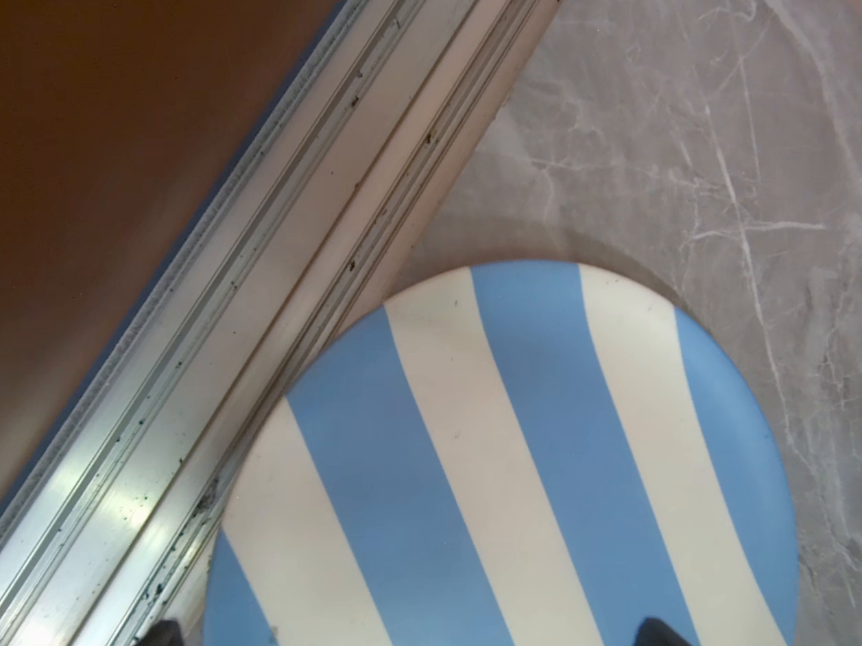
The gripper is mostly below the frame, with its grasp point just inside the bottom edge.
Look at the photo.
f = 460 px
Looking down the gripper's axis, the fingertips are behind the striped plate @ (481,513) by 5.1 centimetres.
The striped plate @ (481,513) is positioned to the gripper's right.
